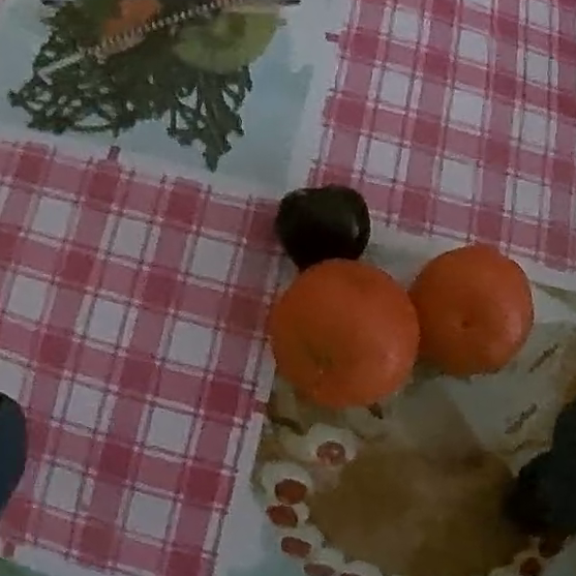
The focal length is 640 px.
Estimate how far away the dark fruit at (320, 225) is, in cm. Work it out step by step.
True size ≈ 2.6 cm
Edges: (276, 234), (368, 216)
Size in pixels = √((368 - 276)² + (234 - 216)²) = 94 px
Depth = focal length × true size / size in pixels = 640 × 2.6 / 94 = 17.7 cm
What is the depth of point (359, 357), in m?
0.154
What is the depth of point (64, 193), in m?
0.192
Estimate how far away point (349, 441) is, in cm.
17.9
